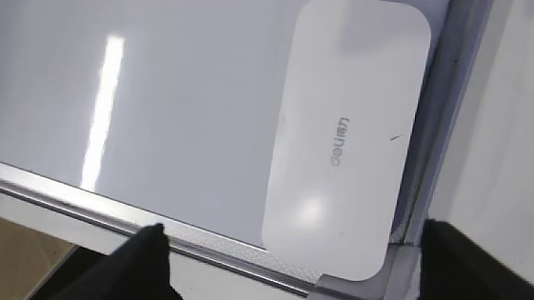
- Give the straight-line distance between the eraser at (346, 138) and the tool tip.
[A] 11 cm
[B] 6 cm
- [A]
